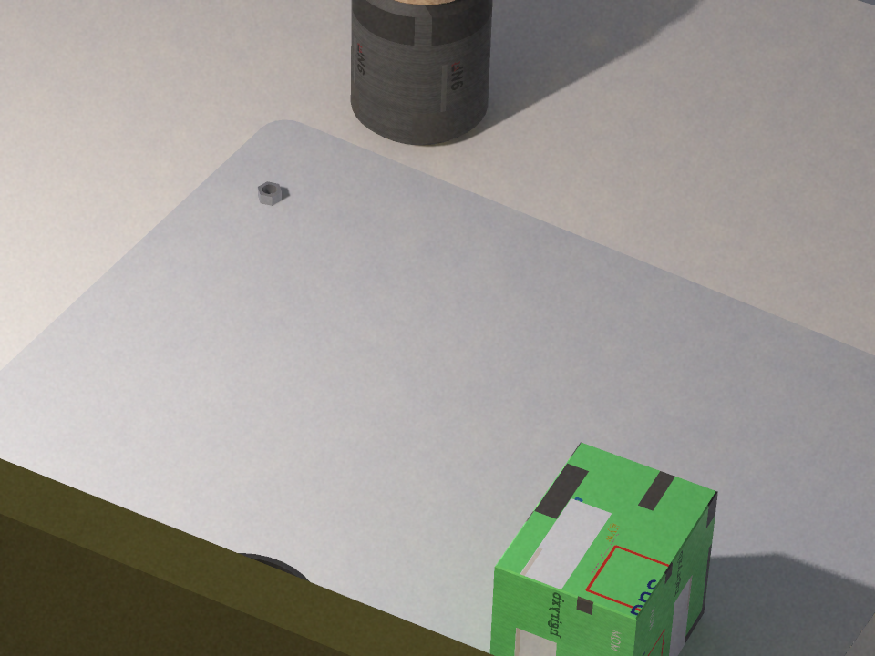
How far from the camera would you say the box at (605,563) is (m)? 1.57 m.
Let me know the depth of the nut at (267,197). I need it in m. 1.90 m.
What's the z-distance of pixel (642,563) from the camera (m)? 1.57 m.
In three-dimensional space, how far apart are pixel (846,509) and the nut at (267,197) (m)? 0.40 m.
Report the depth value at pixel (859,429). I need it in m. 1.78 m.
Pixel (859,429) to the box at (605,563), how far (m)? 0.26 m.
Quick one: pixel (540,620) nearer the lens than pixel (520,61)? Yes or no? Yes.
Does pixel (433,74) appear closer to the camera than pixel (565,509) in this picture? Yes or no? No.
